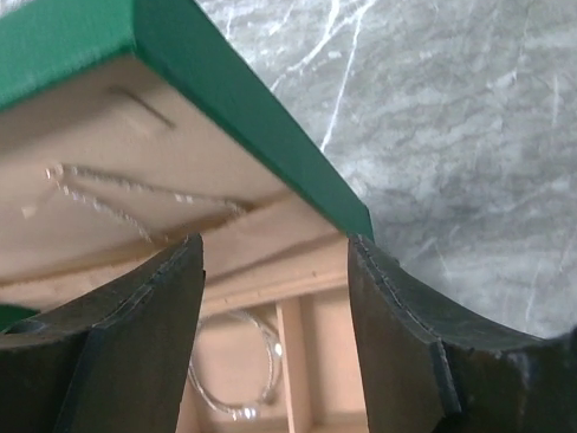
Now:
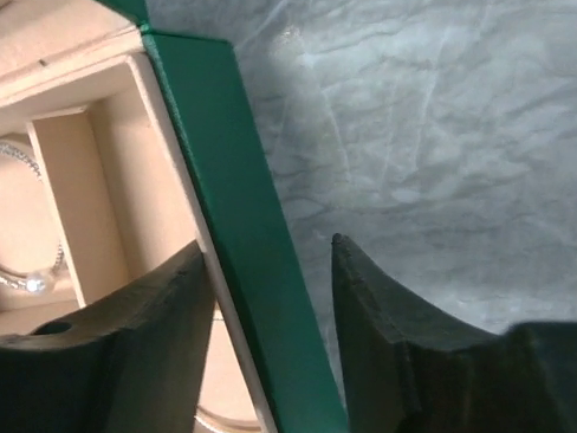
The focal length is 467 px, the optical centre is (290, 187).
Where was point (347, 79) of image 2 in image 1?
[474, 289]
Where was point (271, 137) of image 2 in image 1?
hidden
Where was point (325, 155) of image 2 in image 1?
hidden
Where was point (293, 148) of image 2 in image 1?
hidden
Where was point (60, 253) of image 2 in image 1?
[261, 392]
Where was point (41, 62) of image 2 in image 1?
[315, 273]
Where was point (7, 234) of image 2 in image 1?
[223, 374]
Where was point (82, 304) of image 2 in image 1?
[289, 428]
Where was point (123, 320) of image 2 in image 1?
on the gripper
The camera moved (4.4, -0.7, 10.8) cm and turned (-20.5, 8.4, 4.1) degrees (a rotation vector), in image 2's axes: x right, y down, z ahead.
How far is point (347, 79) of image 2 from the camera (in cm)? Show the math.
In image 1: (474, 289)
Lens distortion: small
Corrected for the turn = (474, 289) rotated by (20.5, -8.4, -4.1) degrees = (398, 109)
Parallax in x = 398 − 347 = 51 px
Pixels from centre = 398 − 290 = 108 px
Depth = (focal length × move right − pixels from centre × move ahead) ÷ parallax = (467 × 4.4 − 108 × 10.8) ÷ 51 = (2054.8 − 1166.4) ÷ 51 = 888.4 ÷ 51 = 17.4 cm
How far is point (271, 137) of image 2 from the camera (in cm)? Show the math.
In image 1: hidden, so can't triangulate
Estimated depth ≈ 17.6 cm
